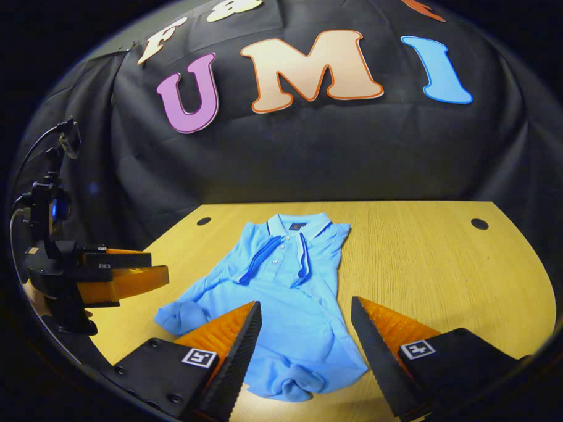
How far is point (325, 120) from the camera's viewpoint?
1.530 feet

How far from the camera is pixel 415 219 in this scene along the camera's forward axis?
41.1cm

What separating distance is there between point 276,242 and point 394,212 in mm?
320

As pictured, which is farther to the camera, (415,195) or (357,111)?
(415,195)

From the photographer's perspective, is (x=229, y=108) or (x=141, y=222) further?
(x=141, y=222)

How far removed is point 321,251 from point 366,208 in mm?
225

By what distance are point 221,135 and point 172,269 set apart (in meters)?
0.470

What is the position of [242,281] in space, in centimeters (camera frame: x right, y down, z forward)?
(-7.6, 15.2, 35.0)

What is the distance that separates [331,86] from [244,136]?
0.300 metres

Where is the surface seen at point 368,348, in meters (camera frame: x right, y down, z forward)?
(0.050, 0.095, 0.082)

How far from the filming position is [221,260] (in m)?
0.419

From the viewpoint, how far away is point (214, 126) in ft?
1.818

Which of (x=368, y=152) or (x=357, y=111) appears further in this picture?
(x=368, y=152)

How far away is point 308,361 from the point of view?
189 millimetres

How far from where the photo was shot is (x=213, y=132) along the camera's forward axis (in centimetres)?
56.9

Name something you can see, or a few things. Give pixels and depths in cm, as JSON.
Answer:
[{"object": "table", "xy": [431, 269], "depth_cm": 26.8}, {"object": "shirt", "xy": [289, 288], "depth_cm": 32.1}]

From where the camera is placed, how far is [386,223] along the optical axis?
431 mm

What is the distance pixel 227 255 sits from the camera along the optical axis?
439 mm
